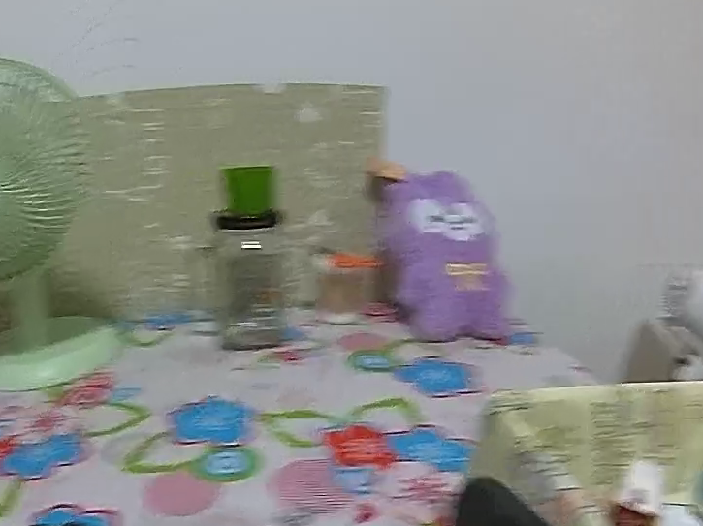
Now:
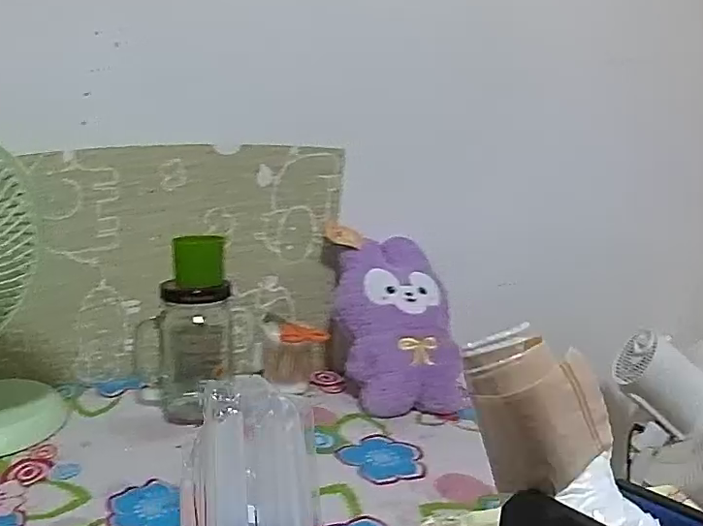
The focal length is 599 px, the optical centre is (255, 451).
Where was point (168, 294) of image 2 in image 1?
[222, 222]
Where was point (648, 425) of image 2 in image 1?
[689, 359]
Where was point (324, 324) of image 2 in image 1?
[373, 253]
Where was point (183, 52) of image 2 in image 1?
out of view
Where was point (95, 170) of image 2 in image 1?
[141, 111]
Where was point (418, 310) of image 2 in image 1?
[465, 238]
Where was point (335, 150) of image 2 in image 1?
[377, 88]
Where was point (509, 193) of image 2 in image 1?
[546, 129]
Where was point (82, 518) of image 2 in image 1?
[143, 433]
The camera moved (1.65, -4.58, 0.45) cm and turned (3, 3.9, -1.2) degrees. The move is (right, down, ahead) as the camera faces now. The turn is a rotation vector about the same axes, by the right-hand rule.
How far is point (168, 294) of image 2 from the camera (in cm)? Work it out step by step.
In image 1: (222, 222)
Lens distortion: too large to triangulate
Estimated depth ≈ 56.2 cm
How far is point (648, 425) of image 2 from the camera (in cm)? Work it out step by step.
In image 1: (689, 359)
Lens distortion: too large to triangulate
Estimated depth ≈ 72.0 cm
